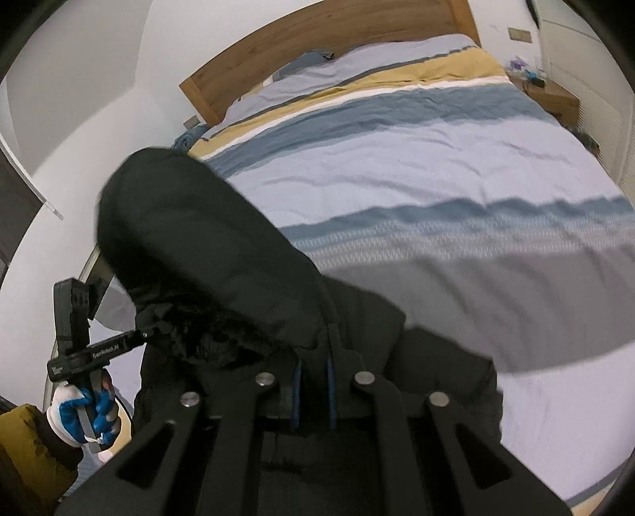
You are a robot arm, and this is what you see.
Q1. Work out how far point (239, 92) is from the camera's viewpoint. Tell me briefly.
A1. The z-distance from the camera to point (239, 92) is 48.3 inches.

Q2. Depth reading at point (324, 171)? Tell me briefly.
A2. Seen from the camera, point (324, 171) lies at a depth of 20.5 inches.

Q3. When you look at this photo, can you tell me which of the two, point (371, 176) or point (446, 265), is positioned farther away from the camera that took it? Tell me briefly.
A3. From the camera's viewpoint, the farther of point (371, 176) and point (446, 265) is point (371, 176).

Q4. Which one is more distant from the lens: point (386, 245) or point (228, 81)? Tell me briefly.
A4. Of the pair point (386, 245) and point (228, 81), the one farther out is point (228, 81).

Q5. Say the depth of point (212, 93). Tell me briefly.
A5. The distance between the lens and point (212, 93) is 48.8 inches.

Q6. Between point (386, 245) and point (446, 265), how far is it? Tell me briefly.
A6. Taking depth into account, point (446, 265) and point (386, 245) are 3.6 inches apart.

